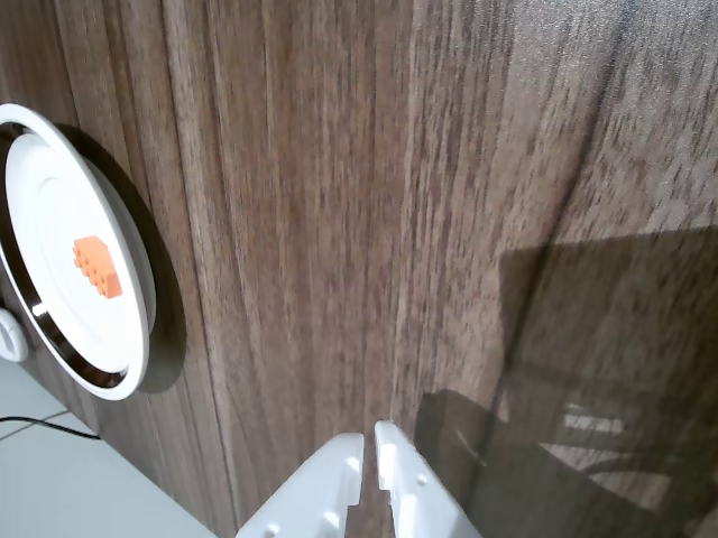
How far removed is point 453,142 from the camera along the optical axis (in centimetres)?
10.1

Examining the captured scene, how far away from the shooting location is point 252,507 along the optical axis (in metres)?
0.252

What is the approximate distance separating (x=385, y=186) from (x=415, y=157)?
0.013 meters

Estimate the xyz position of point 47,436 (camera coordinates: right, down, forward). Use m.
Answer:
(-0.310, 0.158, 0.432)

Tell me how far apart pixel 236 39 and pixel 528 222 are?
4.33 inches

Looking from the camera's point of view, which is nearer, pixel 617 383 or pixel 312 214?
pixel 617 383

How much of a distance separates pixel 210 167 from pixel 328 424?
121 millimetres

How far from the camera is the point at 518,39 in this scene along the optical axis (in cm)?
8.5

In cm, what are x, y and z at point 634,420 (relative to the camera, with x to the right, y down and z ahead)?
(7.8, 3.2, 9.9)

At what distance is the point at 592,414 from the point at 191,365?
20.0 centimetres

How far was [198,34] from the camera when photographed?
0.139 metres

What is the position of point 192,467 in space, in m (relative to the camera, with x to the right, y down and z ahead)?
(-0.101, 0.129, 0.291)

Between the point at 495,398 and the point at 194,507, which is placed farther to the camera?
the point at 194,507

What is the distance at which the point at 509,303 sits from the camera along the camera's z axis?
4.21 inches

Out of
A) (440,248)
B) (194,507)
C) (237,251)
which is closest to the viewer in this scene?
(440,248)

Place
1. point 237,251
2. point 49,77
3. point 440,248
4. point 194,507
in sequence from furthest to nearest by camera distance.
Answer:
1. point 194,507
2. point 49,77
3. point 237,251
4. point 440,248

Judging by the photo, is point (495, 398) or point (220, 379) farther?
point (220, 379)

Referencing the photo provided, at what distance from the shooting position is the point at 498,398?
0.119 metres

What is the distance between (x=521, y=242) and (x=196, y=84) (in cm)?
12.8

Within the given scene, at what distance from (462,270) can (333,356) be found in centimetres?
6.6

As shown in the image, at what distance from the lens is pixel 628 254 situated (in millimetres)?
87

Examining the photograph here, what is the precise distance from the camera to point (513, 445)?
122 millimetres

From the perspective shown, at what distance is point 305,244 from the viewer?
0.473 ft
